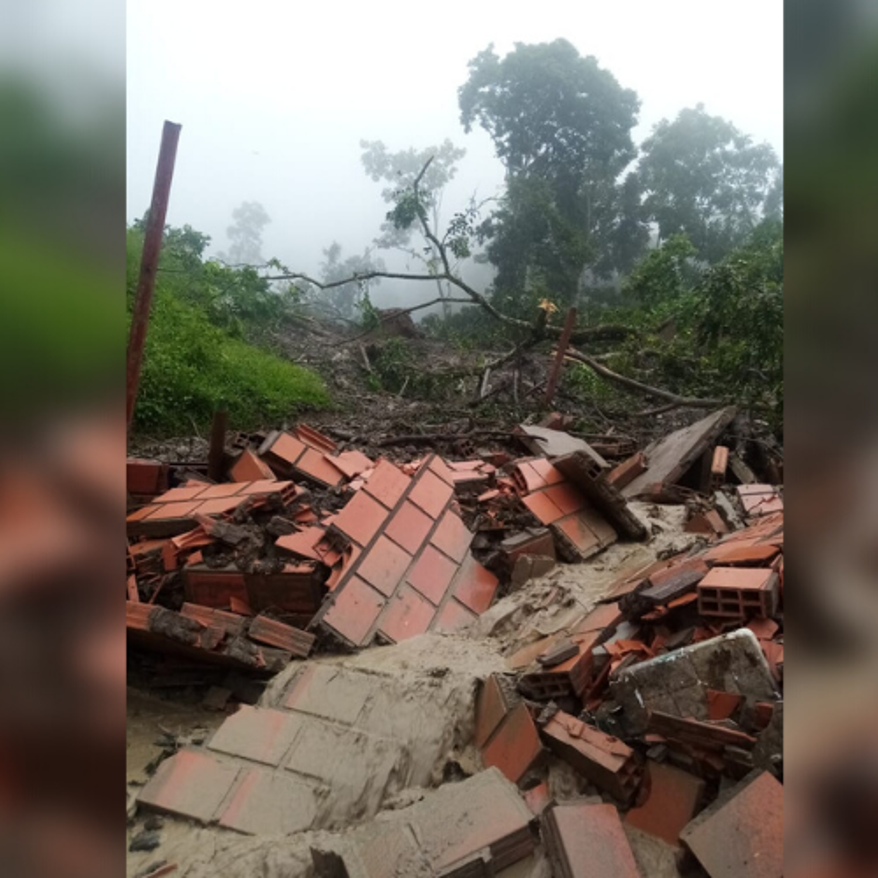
Operator: Range to the broken brick at pixel (594, 755)? Tell me briefly.
Robot: The estimated depth of the broken brick at pixel (594, 755) from the camera is 2.09 meters.
